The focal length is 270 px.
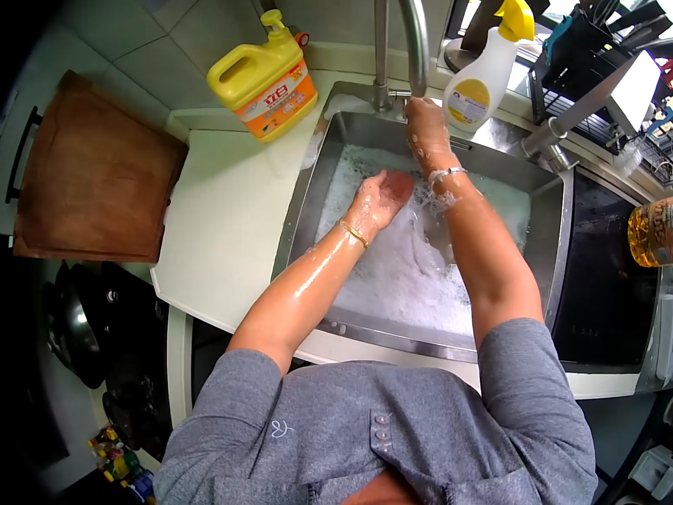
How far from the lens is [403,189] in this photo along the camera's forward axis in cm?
44.9

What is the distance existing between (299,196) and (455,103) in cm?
32.6

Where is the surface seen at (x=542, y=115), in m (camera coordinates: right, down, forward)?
(0.361, -0.259, 0.331)

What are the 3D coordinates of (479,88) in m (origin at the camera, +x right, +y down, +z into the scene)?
(0.205, -0.255, 0.309)

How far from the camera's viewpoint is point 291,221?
19.03 inches

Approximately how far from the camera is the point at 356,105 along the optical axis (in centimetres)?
47.9

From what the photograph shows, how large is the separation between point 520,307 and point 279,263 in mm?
392

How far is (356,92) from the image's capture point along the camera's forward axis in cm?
48.1

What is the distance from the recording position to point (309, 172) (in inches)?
19.07

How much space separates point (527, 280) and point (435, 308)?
1.127ft

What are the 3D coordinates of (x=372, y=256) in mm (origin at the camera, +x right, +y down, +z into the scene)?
(81, 10, 608)

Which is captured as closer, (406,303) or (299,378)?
(299,378)

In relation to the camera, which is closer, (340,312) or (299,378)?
(299,378)

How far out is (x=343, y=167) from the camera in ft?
2.08

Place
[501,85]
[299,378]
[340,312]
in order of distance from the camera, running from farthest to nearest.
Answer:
[340,312]
[501,85]
[299,378]

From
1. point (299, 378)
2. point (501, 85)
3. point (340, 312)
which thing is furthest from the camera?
point (340, 312)

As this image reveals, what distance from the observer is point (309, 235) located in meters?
0.62

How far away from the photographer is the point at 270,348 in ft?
0.94

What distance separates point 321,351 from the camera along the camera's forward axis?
1.526 feet

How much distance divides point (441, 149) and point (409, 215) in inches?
10.03

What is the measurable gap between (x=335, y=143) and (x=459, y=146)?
0.29 metres

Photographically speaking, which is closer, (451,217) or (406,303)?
(451,217)

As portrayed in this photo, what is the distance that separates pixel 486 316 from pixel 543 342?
0.08m
